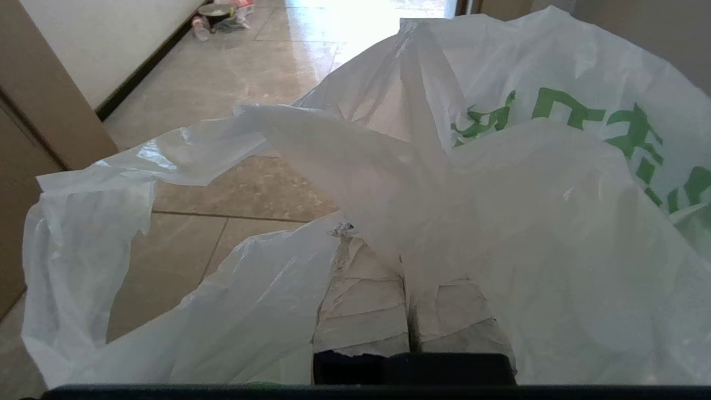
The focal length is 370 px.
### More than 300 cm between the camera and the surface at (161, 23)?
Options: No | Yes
No

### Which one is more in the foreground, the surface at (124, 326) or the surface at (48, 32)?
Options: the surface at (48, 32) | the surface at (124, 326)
the surface at (124, 326)

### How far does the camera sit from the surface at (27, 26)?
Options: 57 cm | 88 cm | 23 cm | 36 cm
88 cm

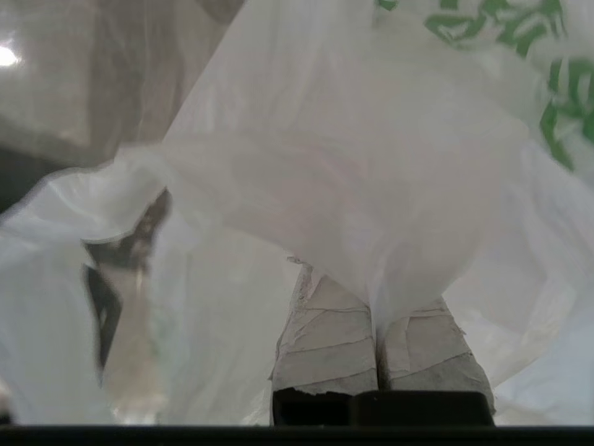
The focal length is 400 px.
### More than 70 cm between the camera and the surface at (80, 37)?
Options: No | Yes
No

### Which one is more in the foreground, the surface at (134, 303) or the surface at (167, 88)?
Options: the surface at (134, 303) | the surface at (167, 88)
the surface at (167, 88)

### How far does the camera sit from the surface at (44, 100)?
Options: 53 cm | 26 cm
53 cm

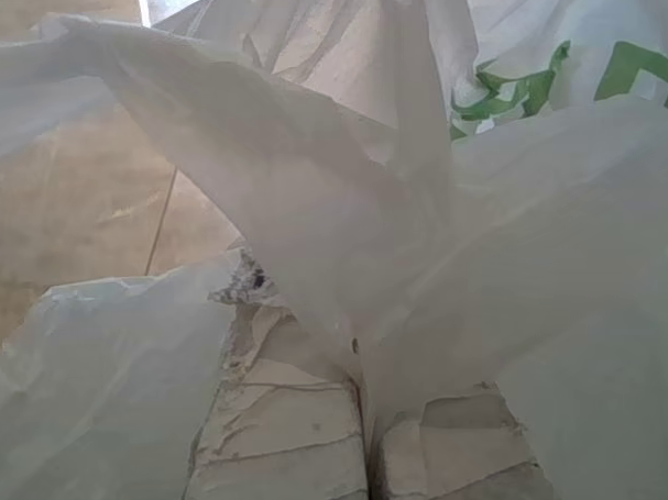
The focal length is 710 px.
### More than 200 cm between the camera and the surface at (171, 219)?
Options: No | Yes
No

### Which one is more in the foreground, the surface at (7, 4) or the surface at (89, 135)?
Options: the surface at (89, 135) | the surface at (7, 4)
the surface at (89, 135)

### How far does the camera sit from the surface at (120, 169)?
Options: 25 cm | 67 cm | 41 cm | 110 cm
110 cm

